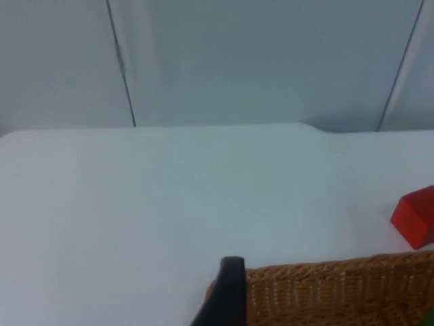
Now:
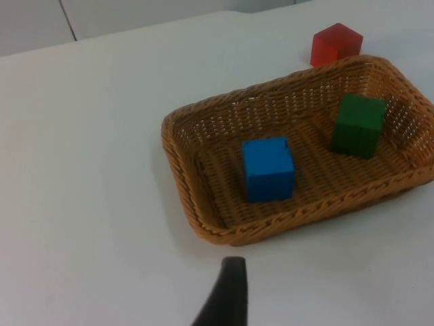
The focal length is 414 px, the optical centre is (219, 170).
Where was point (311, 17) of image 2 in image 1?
[397, 156]
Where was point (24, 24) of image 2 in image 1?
[86, 106]
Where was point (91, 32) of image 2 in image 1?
[154, 123]
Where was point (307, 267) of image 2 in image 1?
out of view
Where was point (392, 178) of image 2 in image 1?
out of view
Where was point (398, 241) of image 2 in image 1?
out of view
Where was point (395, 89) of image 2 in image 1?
out of view
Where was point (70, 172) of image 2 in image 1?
[93, 309]
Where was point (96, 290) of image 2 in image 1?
out of view
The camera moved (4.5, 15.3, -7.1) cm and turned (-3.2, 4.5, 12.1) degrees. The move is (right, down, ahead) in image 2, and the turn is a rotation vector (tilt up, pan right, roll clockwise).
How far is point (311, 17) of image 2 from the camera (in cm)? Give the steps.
In image 1: (397, 156)
Lens distortion: small
With the camera's turn undone = (397, 156) rotated by (3.2, -4.5, -12.1) degrees = (352, 101)
Disparity in y = 101 - 17 = 84 px
Pixels from centre = 101 - 170 = -69 px
Depth = (focal length · move down - pixels from centre · move ahead) / disparity = (414 · 15.3 - (-69) · (-7.1)) / 84 = (6334.2 - 489.9) / 84 = 5844.3 / 84 = 69.6 cm
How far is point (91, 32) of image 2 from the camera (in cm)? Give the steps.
In image 1: (154, 123)
Lens distortion: small
With the camera's turn undone = (154, 123) rotated by (3.2, -4.5, -12.1) degrees = (109, 117)
Disparity in y = 117 - 32 = 85 px
Pixels from centre = 117 - 170 = -53 px
Depth = (focal length · move down - pixels from centre · move ahead) / disparity = (414 · 15.3 - (-53) · (-7.1)) / 85 = (6334.2 - 376.3) / 85 = 5957.9 / 85 = 70.1 cm
